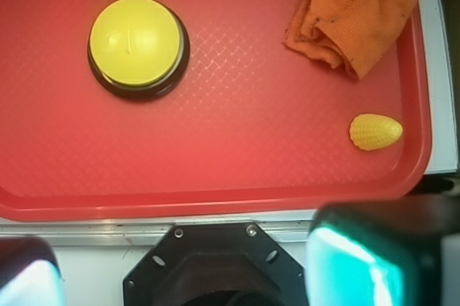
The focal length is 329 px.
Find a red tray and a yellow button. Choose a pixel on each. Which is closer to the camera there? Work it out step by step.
Red tray: pixel (213, 184), depth: about 28.7 cm
Yellow button: pixel (135, 43), depth: about 25.3 cm
Comparison: 25.3 < 28.7
Closer to the camera: yellow button
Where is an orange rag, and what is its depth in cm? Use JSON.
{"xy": [348, 13], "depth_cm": 26.2}
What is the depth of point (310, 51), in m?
0.283
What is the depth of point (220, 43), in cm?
29.2
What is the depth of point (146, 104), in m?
0.288
